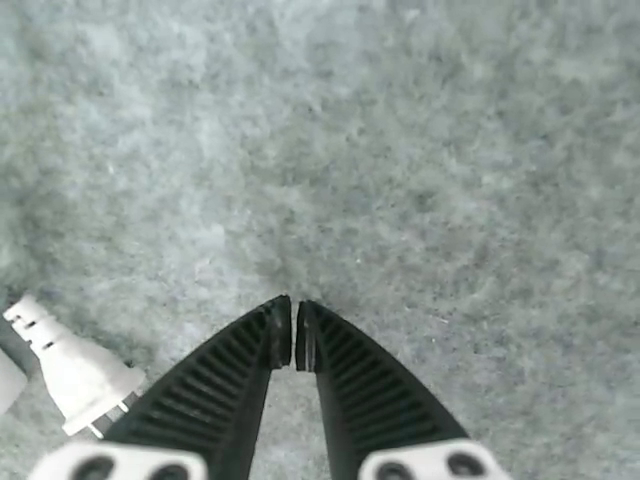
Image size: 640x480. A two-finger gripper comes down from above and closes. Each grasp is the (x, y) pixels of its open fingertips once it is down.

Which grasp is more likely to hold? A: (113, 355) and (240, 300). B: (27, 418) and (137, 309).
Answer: B

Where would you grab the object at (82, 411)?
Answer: [[41, 405], [134, 332]]

